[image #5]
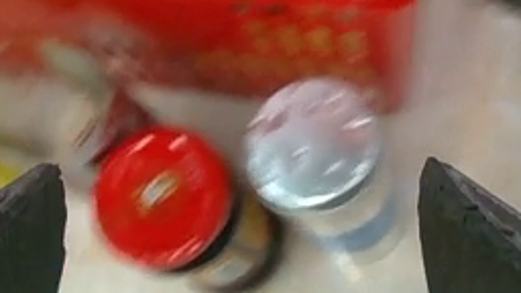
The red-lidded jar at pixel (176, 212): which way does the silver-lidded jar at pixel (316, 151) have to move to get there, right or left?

left

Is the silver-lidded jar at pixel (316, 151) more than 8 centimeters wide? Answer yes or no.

No

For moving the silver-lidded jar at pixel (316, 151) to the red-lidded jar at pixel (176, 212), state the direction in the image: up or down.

down

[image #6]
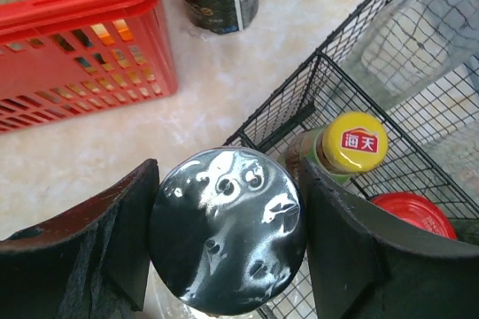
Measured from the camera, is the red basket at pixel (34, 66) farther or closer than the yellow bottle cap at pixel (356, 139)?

farther

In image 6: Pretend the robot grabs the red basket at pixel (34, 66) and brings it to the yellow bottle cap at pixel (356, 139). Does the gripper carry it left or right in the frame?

right

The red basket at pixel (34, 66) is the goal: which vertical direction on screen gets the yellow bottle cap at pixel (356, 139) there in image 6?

up

